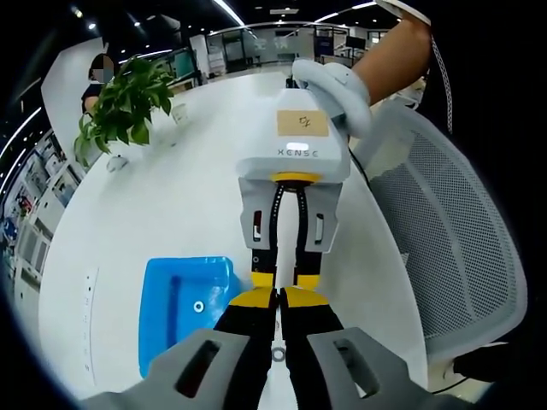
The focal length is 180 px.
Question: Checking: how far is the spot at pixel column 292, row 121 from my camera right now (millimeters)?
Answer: 83

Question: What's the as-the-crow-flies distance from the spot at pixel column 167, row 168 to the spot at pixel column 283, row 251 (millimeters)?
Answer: 375

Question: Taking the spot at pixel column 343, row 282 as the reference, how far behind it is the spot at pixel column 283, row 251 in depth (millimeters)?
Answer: 37

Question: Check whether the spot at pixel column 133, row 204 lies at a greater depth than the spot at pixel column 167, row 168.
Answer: no

